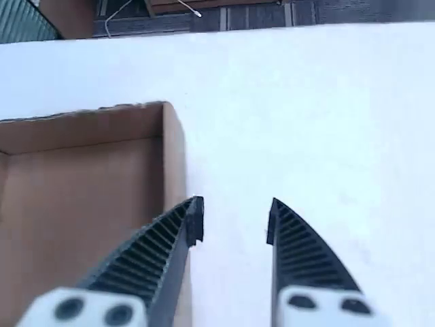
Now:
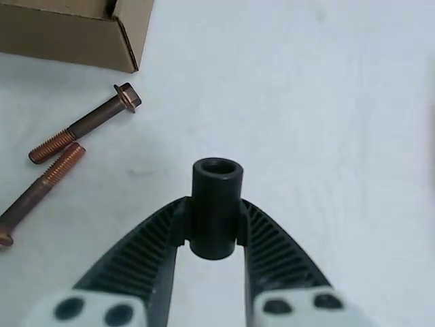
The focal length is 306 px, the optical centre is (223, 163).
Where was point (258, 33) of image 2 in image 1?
hidden
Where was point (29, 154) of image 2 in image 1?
out of view
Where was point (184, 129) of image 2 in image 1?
out of view
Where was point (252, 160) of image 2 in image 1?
out of view
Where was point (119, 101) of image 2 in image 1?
out of view
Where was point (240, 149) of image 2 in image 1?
out of view
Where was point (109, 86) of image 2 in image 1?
out of view
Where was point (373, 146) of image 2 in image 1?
out of view
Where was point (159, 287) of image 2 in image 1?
on the gripper
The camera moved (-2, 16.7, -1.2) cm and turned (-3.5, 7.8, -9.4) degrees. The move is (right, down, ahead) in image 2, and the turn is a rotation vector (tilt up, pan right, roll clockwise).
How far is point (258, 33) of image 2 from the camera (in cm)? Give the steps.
In image 1: hidden, so can't triangulate
Depth by eye ≈ 22.4 cm
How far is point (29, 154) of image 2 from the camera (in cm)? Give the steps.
In image 1: out of view, so can't triangulate
Depth by eye ≈ 18.5 cm
